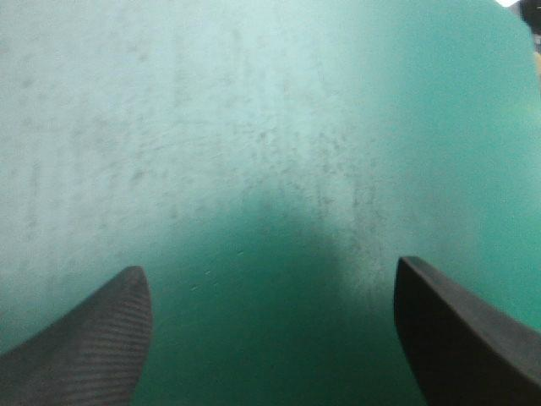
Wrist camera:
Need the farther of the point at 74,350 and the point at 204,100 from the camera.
point at 204,100

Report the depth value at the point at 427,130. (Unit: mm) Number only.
523

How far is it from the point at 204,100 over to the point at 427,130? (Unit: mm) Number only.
325

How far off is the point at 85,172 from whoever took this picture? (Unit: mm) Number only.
246

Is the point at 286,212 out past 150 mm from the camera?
yes

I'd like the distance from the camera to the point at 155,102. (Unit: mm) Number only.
284

